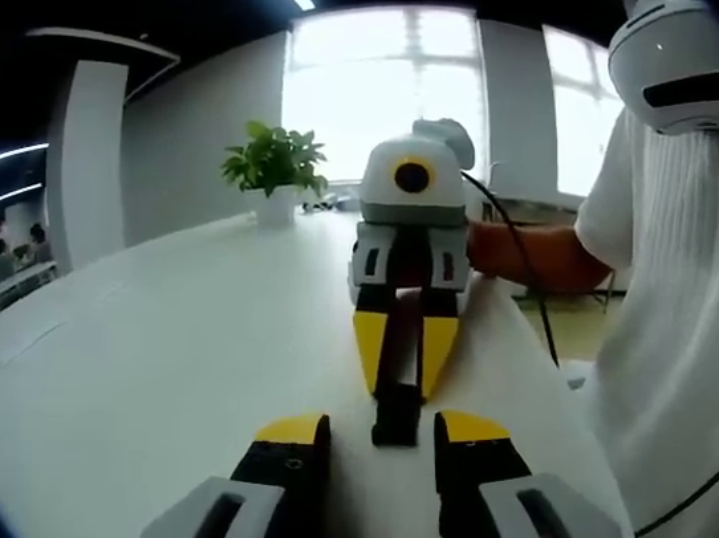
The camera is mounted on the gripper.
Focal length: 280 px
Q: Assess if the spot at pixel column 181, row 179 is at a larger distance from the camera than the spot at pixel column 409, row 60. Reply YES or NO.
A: YES
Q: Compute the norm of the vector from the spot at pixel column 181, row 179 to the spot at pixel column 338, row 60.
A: Estimated: 190 cm.
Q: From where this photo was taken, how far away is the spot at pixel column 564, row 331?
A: Approximately 158 cm.
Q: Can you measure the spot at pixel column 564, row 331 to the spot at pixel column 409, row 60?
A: 250 cm or so.
